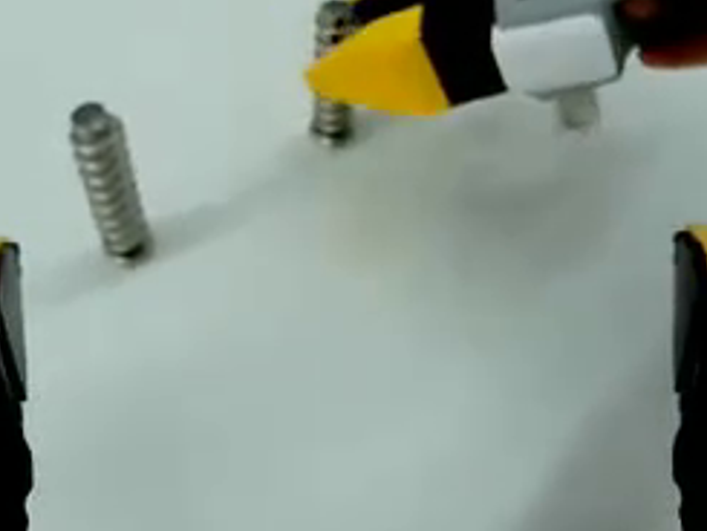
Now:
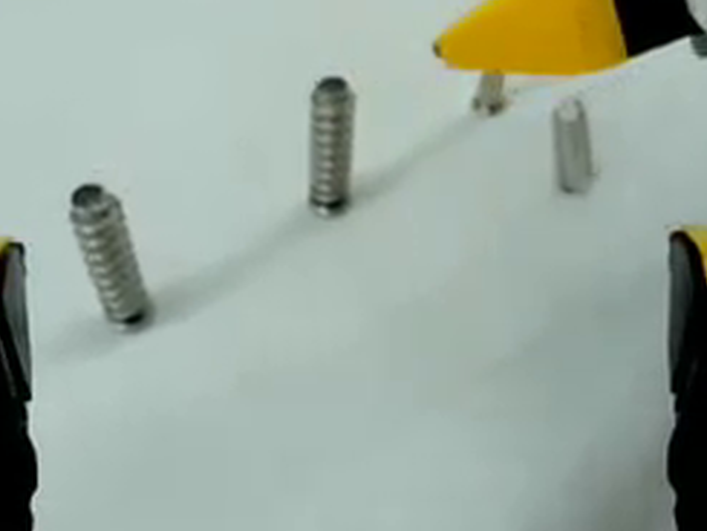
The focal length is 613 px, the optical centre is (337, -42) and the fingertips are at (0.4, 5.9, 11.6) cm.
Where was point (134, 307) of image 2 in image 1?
[133, 240]
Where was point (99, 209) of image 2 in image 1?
[99, 128]
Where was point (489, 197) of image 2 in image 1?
[492, 135]
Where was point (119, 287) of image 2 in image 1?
[119, 217]
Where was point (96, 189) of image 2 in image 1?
[96, 107]
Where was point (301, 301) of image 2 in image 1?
[306, 235]
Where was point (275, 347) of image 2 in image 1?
[280, 282]
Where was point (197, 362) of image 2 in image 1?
[200, 297]
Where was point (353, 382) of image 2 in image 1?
[362, 320]
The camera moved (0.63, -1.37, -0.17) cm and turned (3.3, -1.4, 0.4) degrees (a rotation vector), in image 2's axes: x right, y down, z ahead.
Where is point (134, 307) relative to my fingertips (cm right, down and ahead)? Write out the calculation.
In image 1: (133, 240)
Lens distortion: too large to triangulate
Depth ≈ 16.6 cm
Right of the camera ≈ -6.5 cm
Down from the camera ≈ 11.2 cm
From the fingertips = (right, down, depth) - fingertips = (-6.5, 11.2, 16.6) - (0.4, 5.9, 11.6) = (-6.9, 5.3, 5.0) cm
Between the fingers? no
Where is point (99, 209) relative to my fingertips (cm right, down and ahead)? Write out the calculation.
In image 1: (99, 128)
Lens distortion: too large to triangulate
Depth ≈ 14.8 cm
Right of the camera ≈ -6.5 cm
Down from the camera ≈ 6.8 cm
From the fingertips = (right, down, depth) - fingertips = (-6.5, 6.8, 14.8) - (0.4, 5.9, 11.6) = (-6.9, 0.9, 3.2) cm
Between the fingers? no
